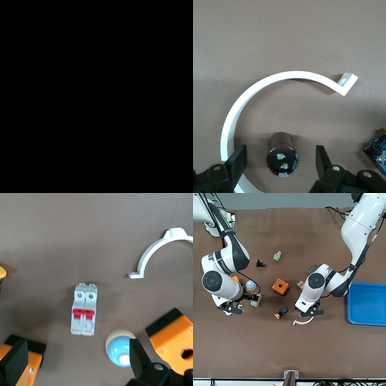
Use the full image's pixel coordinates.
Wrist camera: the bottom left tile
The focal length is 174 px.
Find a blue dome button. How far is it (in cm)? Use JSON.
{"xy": [120, 352], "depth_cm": 30.1}
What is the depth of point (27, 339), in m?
0.35
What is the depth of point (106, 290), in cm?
31.1
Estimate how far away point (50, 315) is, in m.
0.33
